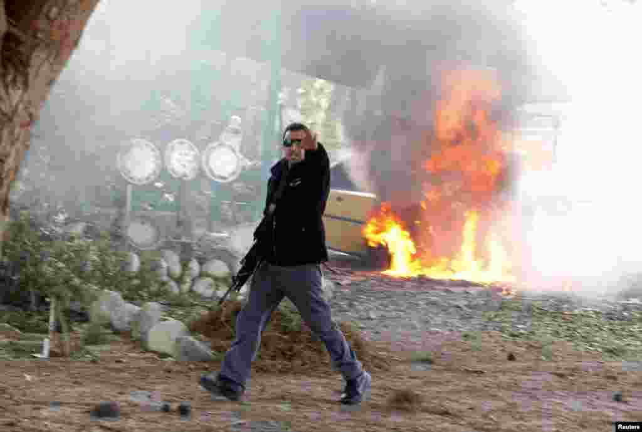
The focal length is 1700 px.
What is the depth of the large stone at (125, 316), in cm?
1466.4
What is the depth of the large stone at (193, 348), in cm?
1250.0
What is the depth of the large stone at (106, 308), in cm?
1497.7
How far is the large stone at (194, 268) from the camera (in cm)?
2011.7
